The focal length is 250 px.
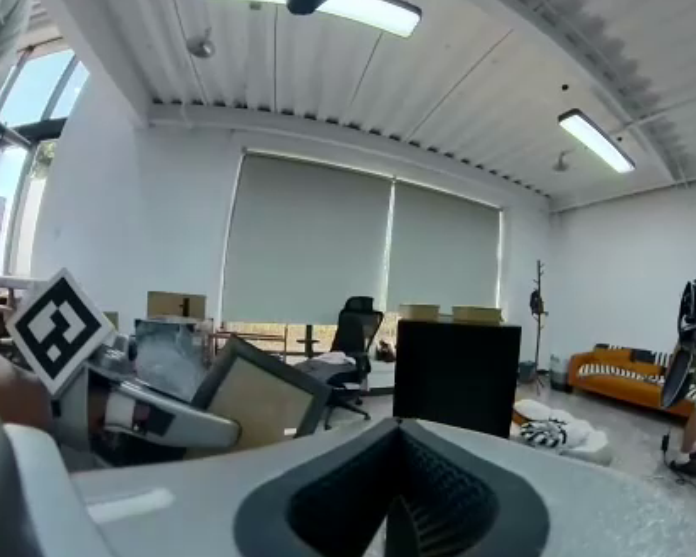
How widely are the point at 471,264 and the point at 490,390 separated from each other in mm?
2652

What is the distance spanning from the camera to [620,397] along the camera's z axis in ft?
4.763

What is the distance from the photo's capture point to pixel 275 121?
2.284 metres

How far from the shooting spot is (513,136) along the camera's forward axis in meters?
1.946

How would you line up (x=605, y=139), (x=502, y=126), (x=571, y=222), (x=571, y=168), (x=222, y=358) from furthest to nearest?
(x=571, y=222) → (x=571, y=168) → (x=502, y=126) → (x=605, y=139) → (x=222, y=358)

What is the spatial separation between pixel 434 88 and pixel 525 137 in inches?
41.93

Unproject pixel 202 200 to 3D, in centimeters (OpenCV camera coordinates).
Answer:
(-138.0, -72.7, 229.7)

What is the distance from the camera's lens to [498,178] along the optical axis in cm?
274.4

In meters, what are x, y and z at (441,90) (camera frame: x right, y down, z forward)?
(0.660, -1.502, 1.677)

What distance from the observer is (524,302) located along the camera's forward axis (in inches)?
111.59

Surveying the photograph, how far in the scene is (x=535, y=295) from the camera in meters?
2.395

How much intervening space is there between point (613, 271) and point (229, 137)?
4539 millimetres

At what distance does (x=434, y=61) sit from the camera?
1422 millimetres

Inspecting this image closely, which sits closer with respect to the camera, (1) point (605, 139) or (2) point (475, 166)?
(1) point (605, 139)

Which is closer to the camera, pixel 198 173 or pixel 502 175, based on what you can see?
pixel 198 173

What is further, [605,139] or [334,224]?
[334,224]

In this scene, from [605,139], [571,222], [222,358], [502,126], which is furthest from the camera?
[571,222]

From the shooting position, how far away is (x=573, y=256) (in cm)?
262.5

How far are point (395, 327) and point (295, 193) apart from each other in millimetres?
1737

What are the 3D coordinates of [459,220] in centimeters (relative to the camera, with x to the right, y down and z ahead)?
(134.4, -72.9, 288.7)

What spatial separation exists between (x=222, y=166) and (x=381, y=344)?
236.2 centimetres

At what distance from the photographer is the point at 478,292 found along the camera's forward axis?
9.548 feet

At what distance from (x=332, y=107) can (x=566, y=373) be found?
148.44 inches
